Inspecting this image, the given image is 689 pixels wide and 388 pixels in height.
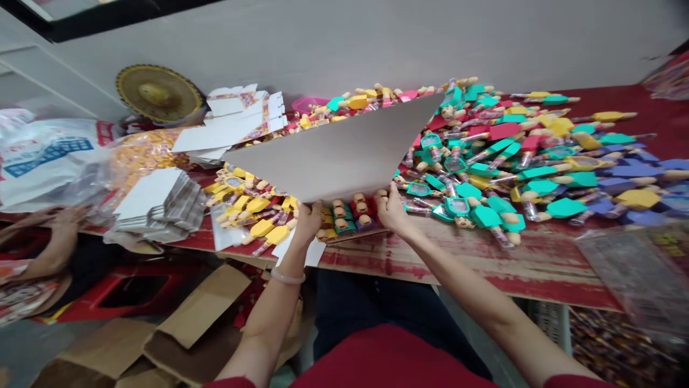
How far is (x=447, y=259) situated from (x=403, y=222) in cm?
10.5

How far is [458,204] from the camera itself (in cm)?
49.6

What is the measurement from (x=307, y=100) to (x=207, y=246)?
1105mm

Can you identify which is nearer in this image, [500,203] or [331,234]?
[331,234]

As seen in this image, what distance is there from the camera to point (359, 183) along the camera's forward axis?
0.356m

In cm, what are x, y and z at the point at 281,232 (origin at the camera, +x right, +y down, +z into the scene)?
(-18.6, 16.0, 54.6)

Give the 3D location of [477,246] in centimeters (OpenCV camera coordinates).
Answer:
(37.3, 18.7, 46.0)

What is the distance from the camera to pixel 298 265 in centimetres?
32.4

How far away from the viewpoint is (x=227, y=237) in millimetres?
571

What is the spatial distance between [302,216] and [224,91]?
3.559 ft

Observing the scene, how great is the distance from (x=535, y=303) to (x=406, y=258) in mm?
941

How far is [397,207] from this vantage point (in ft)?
1.155

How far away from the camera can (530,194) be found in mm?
445

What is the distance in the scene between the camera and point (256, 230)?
0.555m

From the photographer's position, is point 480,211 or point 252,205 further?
point 252,205

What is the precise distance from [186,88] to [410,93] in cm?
130.0

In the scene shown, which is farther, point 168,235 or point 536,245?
point 168,235

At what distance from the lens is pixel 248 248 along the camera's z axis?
549mm

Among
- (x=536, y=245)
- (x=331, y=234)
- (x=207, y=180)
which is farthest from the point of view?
(x=207, y=180)

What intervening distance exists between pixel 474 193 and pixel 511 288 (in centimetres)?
32.2

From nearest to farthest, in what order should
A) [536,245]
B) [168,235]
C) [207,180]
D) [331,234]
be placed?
[331,234] < [536,245] < [168,235] < [207,180]

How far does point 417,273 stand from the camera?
43.5cm

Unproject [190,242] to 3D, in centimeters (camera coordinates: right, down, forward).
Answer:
(-54.3, 23.0, 61.6)
